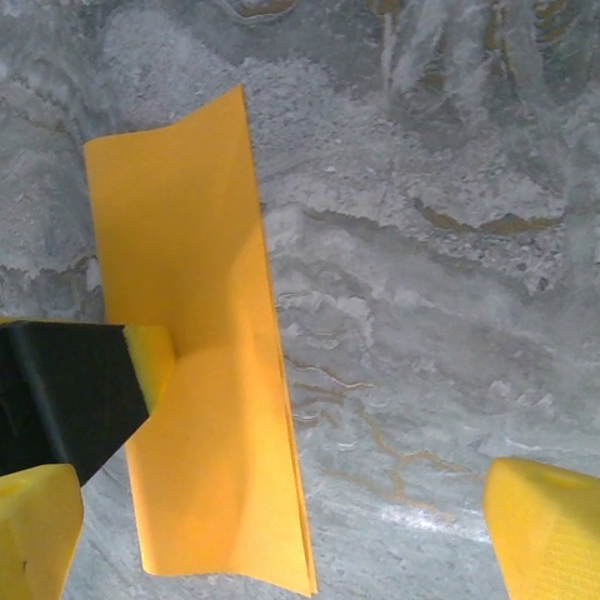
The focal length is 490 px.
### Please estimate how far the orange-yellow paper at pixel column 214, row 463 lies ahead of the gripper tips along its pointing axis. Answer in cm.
9.6 cm

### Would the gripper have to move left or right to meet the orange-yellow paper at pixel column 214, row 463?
left

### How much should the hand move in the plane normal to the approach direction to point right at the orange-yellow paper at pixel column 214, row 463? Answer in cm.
2.9 cm left; 8.6 cm down

